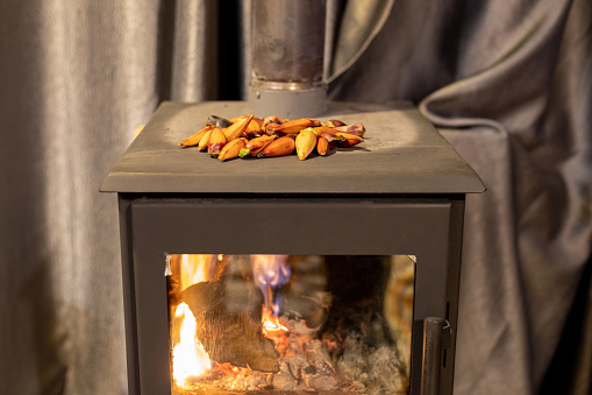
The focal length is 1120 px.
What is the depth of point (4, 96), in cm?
198.9
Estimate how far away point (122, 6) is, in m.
1.973
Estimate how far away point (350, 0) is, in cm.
198.1
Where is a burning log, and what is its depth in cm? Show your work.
Pixel: (230, 324)
Edges: (198, 283), (268, 372)
Size in pixels = √((268 − 198)² + (372 − 283)²) = 113 px
True size ≈ 15.0 cm
Depth = focal length × true size ÷ size in pixels = 1120 × 15.0 ÷ 113 = 148.7 cm
